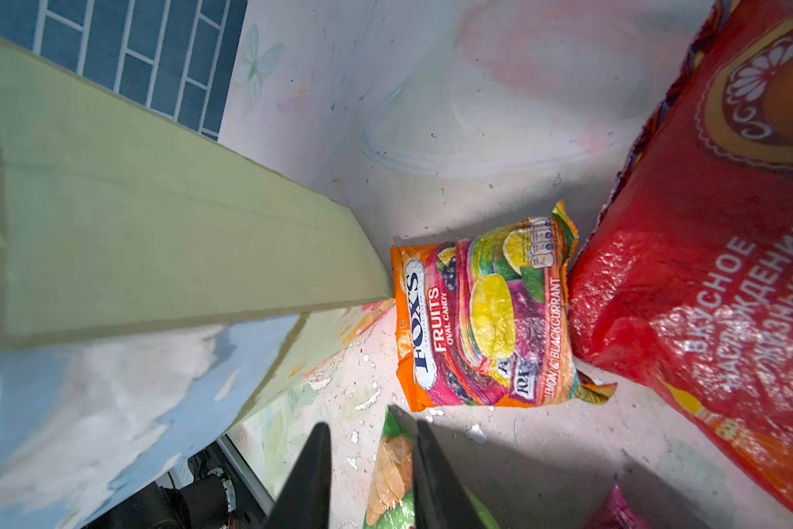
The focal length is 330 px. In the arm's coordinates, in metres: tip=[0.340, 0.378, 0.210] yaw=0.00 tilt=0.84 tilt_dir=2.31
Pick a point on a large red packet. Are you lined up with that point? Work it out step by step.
Large red packet: pixel (696, 282)
Spot straight below the gripper: (500, 358)
Error right in the image ≈ 0.090 m
Error up in the image ≈ 0.044 m
Image right, in the arm's axes = (cos(yaw), sin(yaw)) = (cos(0.00), sin(0.00)) = (1.000, 0.000)
Image up, in the arm's axes = (-sin(yaw), cos(yaw)) = (0.000, 1.000)
Move = error right × image right + error up × image up = 0.090 × (1.000, 0.000) + 0.044 × (0.000, 1.000) = (0.090, 0.044) m
New position = tip + move = (0.340, 0.378) + (0.090, 0.044) = (0.430, 0.422) m
Distance to move = √(0.090² + 0.044²) = 0.100 m
Lined up (within 0.02 m)? 0.100 ≥ 0.02, so no
